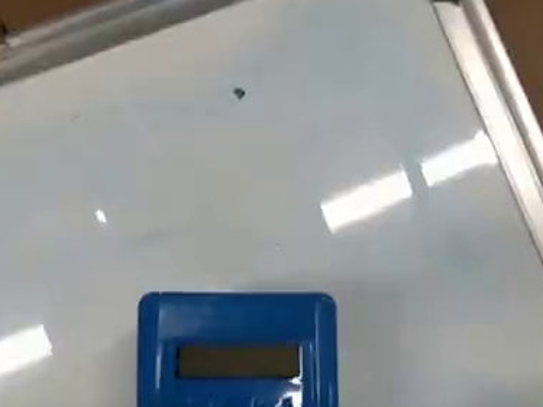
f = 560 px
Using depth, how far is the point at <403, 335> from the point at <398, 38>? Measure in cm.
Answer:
10.7 centimetres
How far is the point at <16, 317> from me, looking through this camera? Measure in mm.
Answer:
192 millimetres
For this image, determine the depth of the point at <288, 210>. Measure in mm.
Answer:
198 millimetres
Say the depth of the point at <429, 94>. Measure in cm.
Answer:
20.5 centimetres
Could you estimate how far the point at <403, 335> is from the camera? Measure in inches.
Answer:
7.4 inches
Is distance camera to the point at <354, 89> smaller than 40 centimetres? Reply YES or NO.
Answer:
YES
